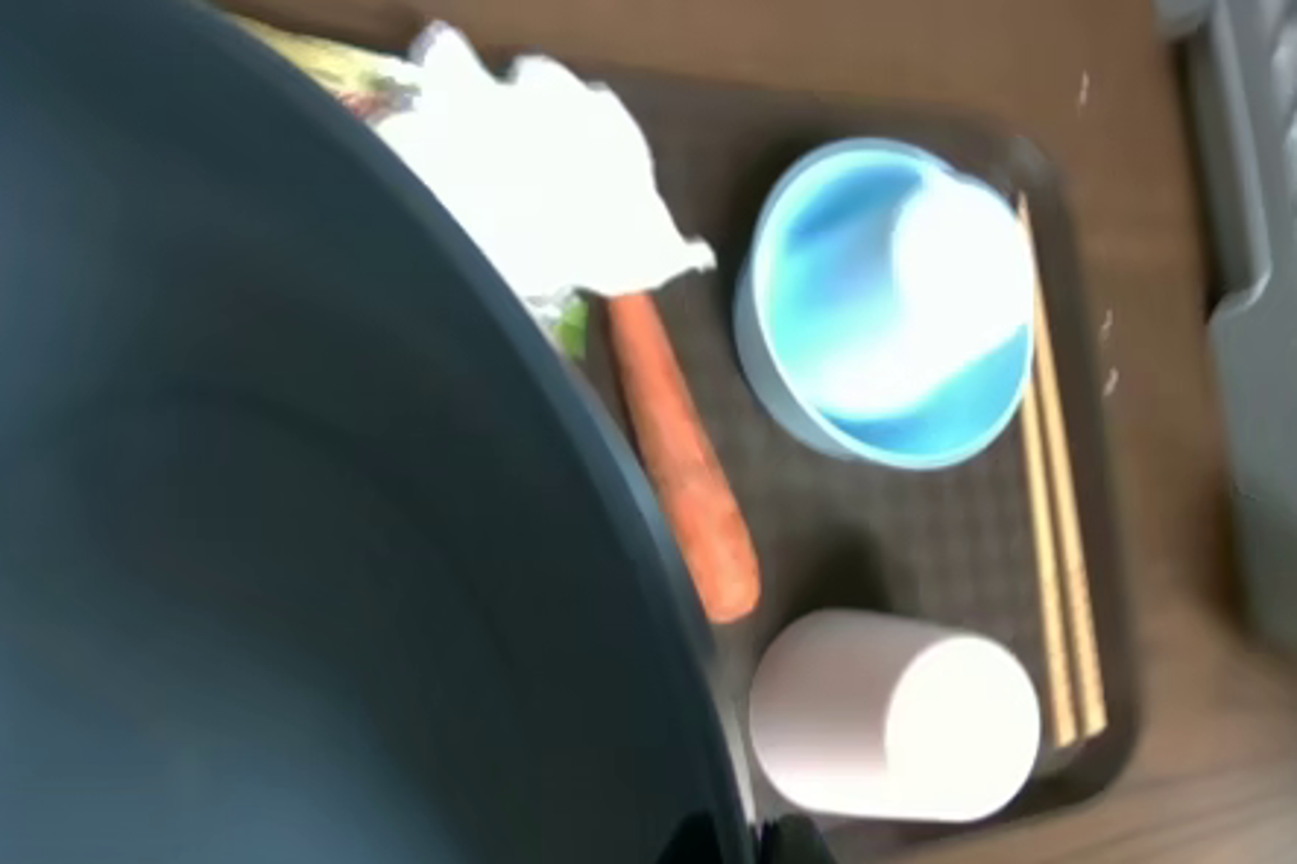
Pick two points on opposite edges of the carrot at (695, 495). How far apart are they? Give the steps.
Actual size ≈ 11.5 cm
Opposite edges: (615, 301), (744, 612)
Size in the image = sqrt((744 - 615)^2 + (612 - 301)^2) = 337 px
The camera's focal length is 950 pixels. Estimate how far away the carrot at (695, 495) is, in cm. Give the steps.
Depth = focal length * actual size / size in the image = 950 * 11.5 / 337 = 32.4 cm
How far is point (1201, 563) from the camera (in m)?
0.449
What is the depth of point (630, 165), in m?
0.312
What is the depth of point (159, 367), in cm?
11.7
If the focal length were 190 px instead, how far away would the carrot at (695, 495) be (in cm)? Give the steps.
Depth = focal length * actual size / size in the image = 190 * 11.5 / 337 = 6.5 cm
